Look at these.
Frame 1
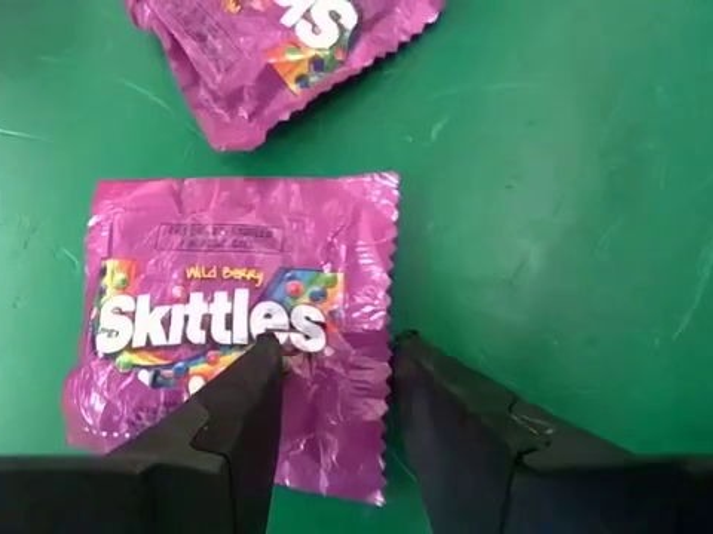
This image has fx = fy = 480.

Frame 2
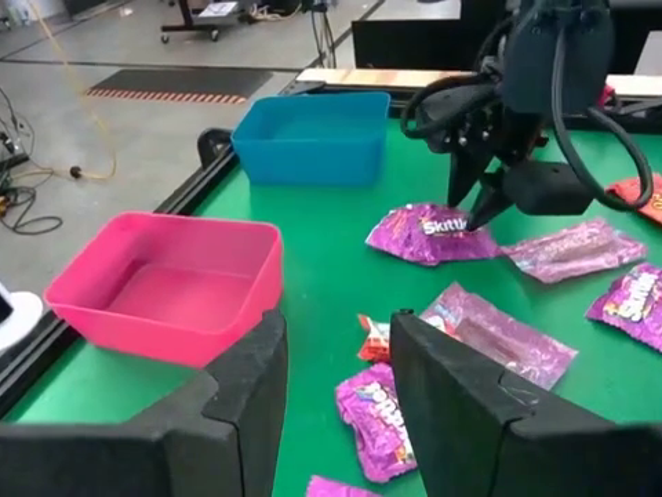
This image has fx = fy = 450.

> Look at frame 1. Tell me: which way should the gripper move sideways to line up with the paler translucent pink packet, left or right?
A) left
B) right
A) left
